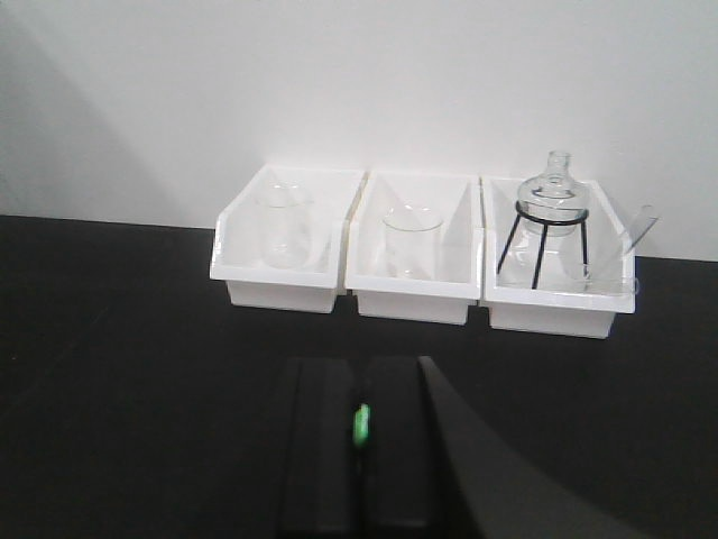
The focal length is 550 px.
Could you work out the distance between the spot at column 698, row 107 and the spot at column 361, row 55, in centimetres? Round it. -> 43
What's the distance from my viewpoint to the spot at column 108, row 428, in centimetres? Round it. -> 52
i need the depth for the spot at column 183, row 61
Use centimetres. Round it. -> 77
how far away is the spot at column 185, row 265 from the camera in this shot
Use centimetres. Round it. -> 78
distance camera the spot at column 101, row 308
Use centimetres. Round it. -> 69
